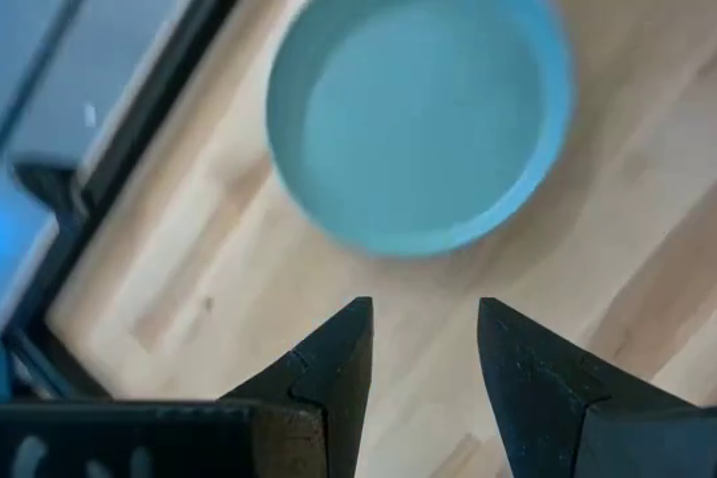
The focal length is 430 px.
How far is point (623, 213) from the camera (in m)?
0.246
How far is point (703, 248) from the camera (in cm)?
23.5
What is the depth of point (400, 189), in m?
0.276
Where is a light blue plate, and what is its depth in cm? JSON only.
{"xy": [420, 90], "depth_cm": 27.3}
